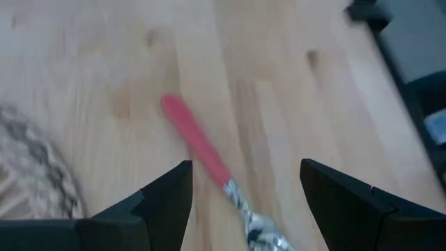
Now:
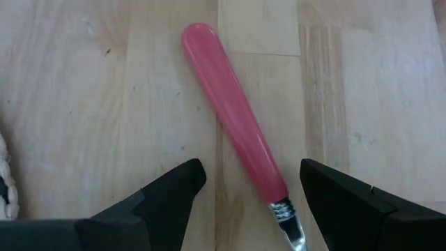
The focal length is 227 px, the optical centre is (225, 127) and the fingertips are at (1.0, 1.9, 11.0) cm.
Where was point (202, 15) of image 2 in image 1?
[169, 86]
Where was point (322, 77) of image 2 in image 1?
[246, 112]
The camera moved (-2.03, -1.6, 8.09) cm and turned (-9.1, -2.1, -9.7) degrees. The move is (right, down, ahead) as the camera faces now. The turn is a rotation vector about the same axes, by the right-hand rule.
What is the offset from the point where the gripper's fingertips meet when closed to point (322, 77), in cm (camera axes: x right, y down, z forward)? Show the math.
Same point in image 1: (246, 112)
Lens distortion: small
With the camera's turn undone = (246, 112) rotated by (9.1, 2.1, 9.7) degrees = (260, 80)
Shift in x = 260 - 322 = -62 px
Pixels from centre = 260 - 225 = 35 px
Depth = (focal length * move right - pixels from centre * move ahead) / shift = (227 * (-2.03) - 35 * 8.09) / (-62) = (-460.81 - 283.15) / (-62) = -743.96 / (-62) = 12.0 cm
Right of the camera = (x - centre x) * depth / focal length = (322 - 225) * 12.0 / 227 = 5.1 cm
Down from the camera = (y - centre y) * depth / focal length = (77 - 127) * 12.0 / 227 = -2.6 cm
Offset = (right, down, depth) - fingertips = (5.1, -2.6, 12.0) - (1.0, 1.9, 11.0) = (4.1, -4.5, 1.0) cm
Between the fingers? no
